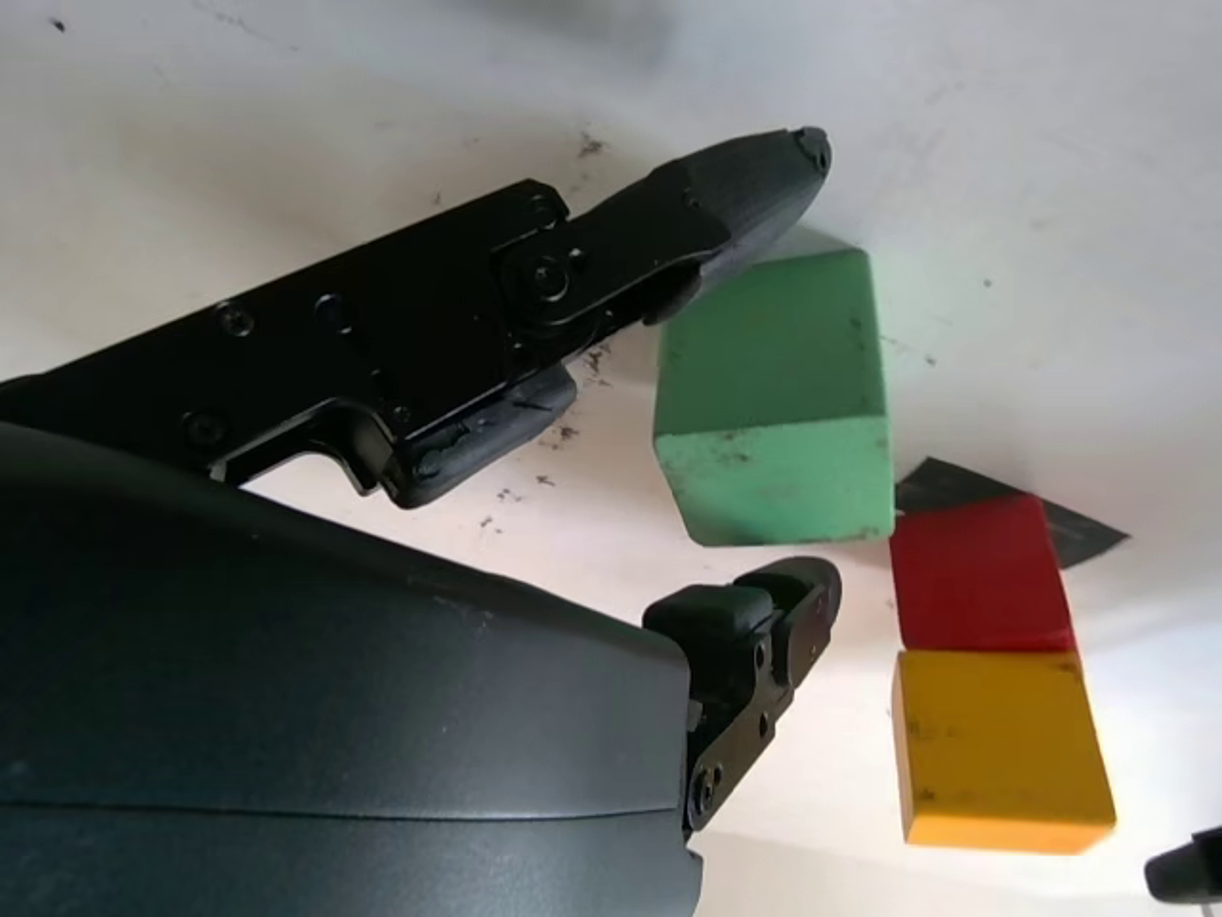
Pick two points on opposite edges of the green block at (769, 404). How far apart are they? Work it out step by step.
Actual size ≈ 4.9 cm
Endpoints: (655, 417), (885, 392)
Size in pixels = √((885 - 655)² + (417 - 392)²) = 231 px
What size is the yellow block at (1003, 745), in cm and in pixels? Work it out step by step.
Actual size ≈ 5.1 cm
Endpoints: (1003, 654), (1003, 849)
Size in pixels = 849 - 654 = 195 px
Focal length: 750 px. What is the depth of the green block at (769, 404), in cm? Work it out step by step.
Distance = focal length × actual size / size in pixels = 750 × 4.9 / 231 = 15.9 cm
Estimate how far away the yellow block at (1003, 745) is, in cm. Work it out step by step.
Distance = focal length × actual size / size in pixels = 750 × 5.1 / 195 = 19.6 cm
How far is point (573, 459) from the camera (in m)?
0.245
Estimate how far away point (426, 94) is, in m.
0.151
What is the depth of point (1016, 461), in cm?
21.9
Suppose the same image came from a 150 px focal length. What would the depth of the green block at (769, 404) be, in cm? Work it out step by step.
Distance = focal length × actual size / size in pixels = 150 × 4.9 / 231 = 3.2 cm
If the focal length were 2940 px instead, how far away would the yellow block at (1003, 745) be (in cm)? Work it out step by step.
Distance = focal length × actual size / size in pixels = 2940 × 5.1 / 195 = 76.9 cm
